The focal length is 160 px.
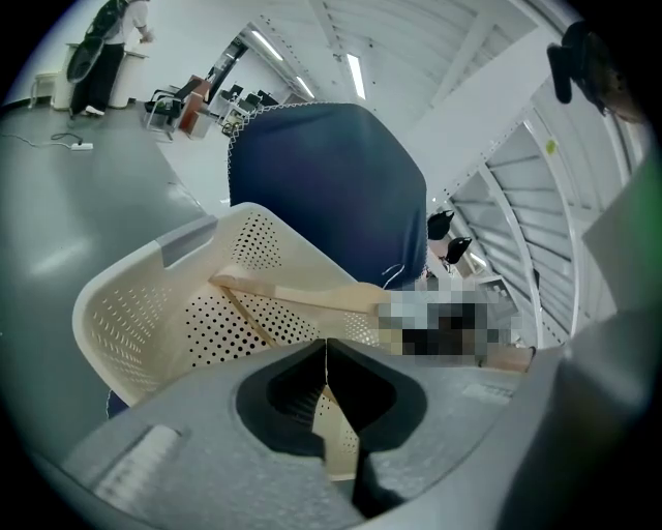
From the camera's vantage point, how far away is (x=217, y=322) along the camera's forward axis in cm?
19.9

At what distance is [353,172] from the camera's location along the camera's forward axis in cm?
26.3

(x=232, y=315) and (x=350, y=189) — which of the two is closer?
(x=232, y=315)

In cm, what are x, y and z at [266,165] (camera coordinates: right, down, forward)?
(-9.7, -15.4, 21.3)

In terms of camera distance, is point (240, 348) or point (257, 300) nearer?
point (240, 348)

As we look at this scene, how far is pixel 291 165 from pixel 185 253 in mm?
199

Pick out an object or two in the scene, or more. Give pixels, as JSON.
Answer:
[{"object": "wooden hanger", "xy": [299, 297]}, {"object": "cream perforated basket", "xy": [154, 300]}]

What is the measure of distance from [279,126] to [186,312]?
12.04 inches

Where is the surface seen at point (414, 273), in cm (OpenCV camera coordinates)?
(20.2, 2.5, 33.9)

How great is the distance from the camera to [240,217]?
0.649ft

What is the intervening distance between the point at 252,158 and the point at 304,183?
0.093 metres

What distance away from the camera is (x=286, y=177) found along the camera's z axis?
0.236 metres

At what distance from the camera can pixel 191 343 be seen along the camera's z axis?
16.0cm

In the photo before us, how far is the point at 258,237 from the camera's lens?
245mm

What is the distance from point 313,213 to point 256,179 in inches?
4.54

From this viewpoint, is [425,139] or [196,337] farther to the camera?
[425,139]

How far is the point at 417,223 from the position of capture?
327 millimetres

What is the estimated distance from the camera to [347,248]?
31.8cm
